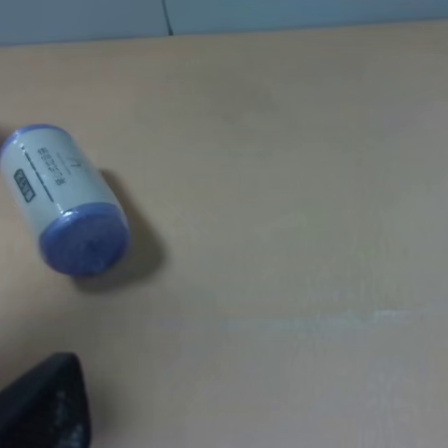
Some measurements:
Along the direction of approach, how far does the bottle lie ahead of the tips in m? 0.273
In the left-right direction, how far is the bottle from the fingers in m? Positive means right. -0.139
